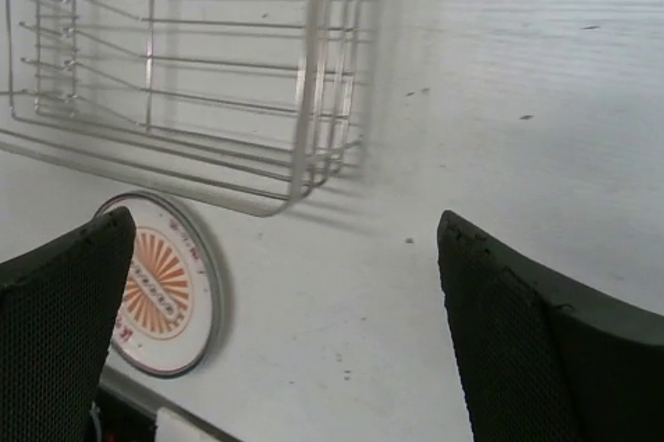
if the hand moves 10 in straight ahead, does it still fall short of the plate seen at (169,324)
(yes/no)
no

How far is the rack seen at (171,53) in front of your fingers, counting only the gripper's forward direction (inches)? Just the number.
11.9

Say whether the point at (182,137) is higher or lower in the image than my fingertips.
higher

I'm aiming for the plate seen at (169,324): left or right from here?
left

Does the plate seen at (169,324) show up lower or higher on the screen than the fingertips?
lower

